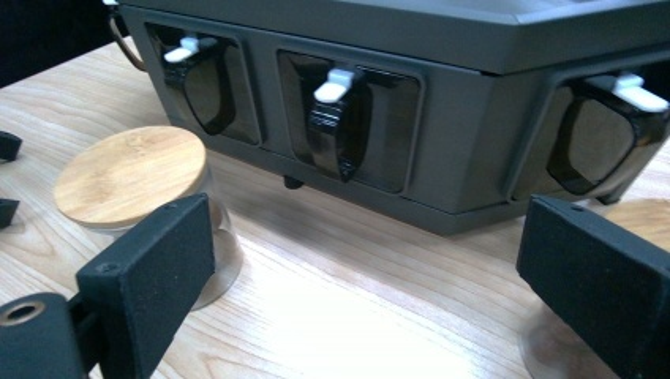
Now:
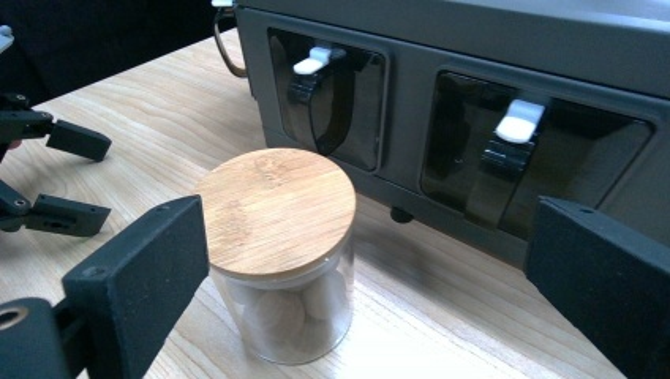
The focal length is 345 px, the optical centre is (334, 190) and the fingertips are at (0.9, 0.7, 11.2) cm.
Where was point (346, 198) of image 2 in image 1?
[196, 160]
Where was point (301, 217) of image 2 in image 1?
[155, 177]
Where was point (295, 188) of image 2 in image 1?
[156, 156]
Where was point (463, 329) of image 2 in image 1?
[334, 267]
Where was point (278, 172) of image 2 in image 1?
[144, 146]
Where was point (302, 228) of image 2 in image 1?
[154, 185]
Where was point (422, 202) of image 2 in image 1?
[298, 166]
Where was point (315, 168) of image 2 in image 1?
[176, 139]
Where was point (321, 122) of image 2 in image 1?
[209, 105]
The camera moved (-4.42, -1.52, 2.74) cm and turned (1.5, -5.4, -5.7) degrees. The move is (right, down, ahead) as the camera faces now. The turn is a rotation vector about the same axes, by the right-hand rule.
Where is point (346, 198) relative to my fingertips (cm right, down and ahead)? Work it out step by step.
In image 1: (196, 160)
Lens distortion: small
With the camera's turn undone = (196, 160) rotated by (-1.5, 5.4, 5.7) degrees = (236, 158)
Disparity in x = 236 − 346 = -110 px
Pixels from centre = 236 − 334 = -98 px
Depth = (focal length × move right − pixels from centre × move ahead) / disparity = (345 × (-4.42) − (-98) × 2.74) / (-110) = (-1524.9 − (-268.52)) / (-110) = -1256.38 / (-110) = 11.4 cm
Right of the camera = (x − centre x) × depth / focal length = (346 − 334) × 11.4 / 345 = 0.4 cm
Down from the camera = (y − centre y) × depth / focal length = (198 − 190) × 11.4 / 345 = 0.3 cm
From the fingertips = (right, down, depth) − fingertips = (0.4, 0.3, 11.4) − (0.9, 0.7, 11.2) = (-0.5, -0.4, 0.2) cm
Between the fingers? yes
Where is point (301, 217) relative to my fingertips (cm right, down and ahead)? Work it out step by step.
In image 1: (155, 177)
Lens distortion: small
With the camera's turn undone = (155, 177) rotated by (-1.5, 5.4, 5.7) degrees = (196, 171)
Disparity in x = 196 − 301 = -105 px
Pixels from centre = 196 − 334 = -138 px
Depth = (focal length × move right − pixels from centre × move ahead) / disparity = (345 × (-4.42) − (-138) × 2.74) / (-105) = (-1524.9 − (-378.12)) / (-105) = -1146.78 / (-105) = 10.9 cm
Right of the camera = (x − centre x) × depth / focal length = (301 − 334) × 10.9 / 345 = -1.0 cm
Down from the camera = (y − centre y) × depth / focal length = (217 − 190) × 10.9 / 345 = 0.9 cm
From the fingertips = (right, down, depth) − fingertips = (-1.0, 0.9, 10.9) − (0.9, 0.7, 11.2) = (-1.9, 0.2, -0.3) cm
Between the fingers? yes
